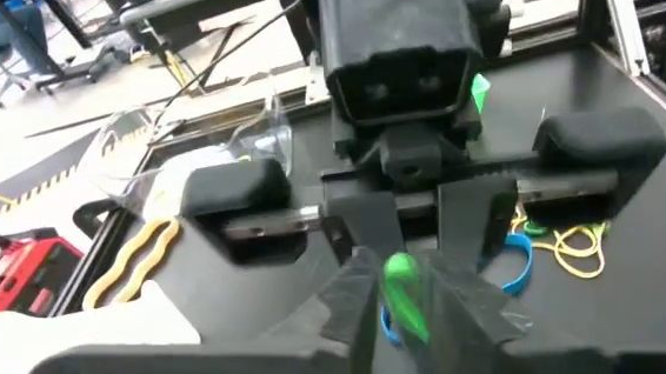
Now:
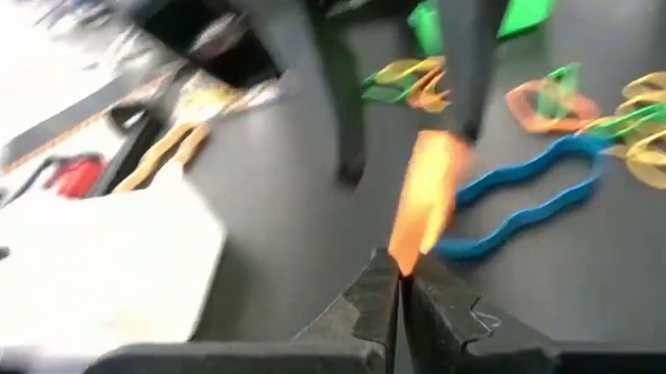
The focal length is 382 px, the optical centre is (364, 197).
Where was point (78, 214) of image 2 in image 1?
[51, 329]
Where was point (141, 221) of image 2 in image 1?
[119, 332]
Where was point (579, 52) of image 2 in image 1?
[509, 150]
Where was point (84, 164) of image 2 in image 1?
[29, 243]
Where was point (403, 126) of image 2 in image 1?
hidden
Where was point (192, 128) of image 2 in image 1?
[165, 223]
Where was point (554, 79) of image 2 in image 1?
hidden
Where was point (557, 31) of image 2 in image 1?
[489, 130]
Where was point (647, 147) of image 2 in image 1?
[566, 241]
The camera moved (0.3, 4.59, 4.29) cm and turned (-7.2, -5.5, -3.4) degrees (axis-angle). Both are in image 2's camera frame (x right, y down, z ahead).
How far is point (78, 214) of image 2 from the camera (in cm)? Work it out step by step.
Same point in image 1: (51, 329)
Lens distortion: small
Without the rotation = (51, 329) rotated by (7.2, 5.5, 3.4) degrees = (111, 255)
Parallax in y = 255 - 214 = 41 px
Pixels from centre = 255 - 197 = 58 px
Depth = (focal length * move down - pixels from centre * move ahead) / parallax = (382 * 4.59 - 58 * 4.29) / 41 = (1753.38 - 248.82) / 41 = 1504.56 / 41 = 36.7 cm
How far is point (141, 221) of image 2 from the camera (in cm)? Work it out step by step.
Same point in image 1: (119, 332)
Lens distortion: small
Without the rotation = (119, 332) rotated by (7.2, 5.5, 3.4) degrees = (169, 262)
Parallax in y = 262 - 221 = 41 px
Pixels from centre = 262 - 197 = 65 px
Depth = (focal length * move down - pixels from centre * move ahead) / parallax = (382 * 4.59 - 65 * 4.29) / 41 = (1753.38 - 278.85) / 41 = 1474.53 / 41 = 36.0 cm
